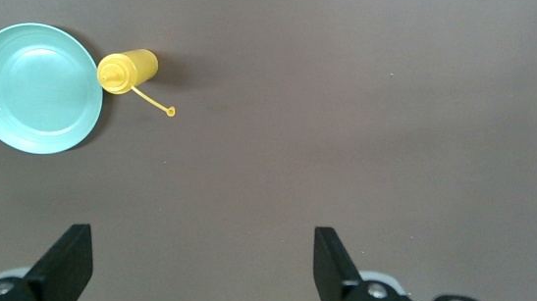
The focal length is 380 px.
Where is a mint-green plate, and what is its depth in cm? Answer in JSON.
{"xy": [35, 87], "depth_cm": 58.4}
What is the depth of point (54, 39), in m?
0.562
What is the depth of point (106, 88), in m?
0.438
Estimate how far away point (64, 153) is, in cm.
60.8
